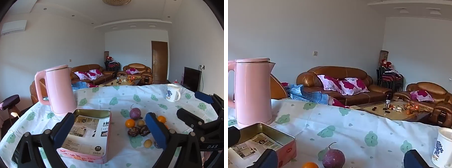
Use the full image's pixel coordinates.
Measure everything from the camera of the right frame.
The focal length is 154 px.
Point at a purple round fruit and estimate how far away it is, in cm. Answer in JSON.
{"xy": [333, 159], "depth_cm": 30.5}
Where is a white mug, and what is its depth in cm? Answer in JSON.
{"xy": [448, 149], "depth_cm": 32.2}
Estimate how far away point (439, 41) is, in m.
3.341
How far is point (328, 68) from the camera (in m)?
3.093
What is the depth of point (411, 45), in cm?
393.5
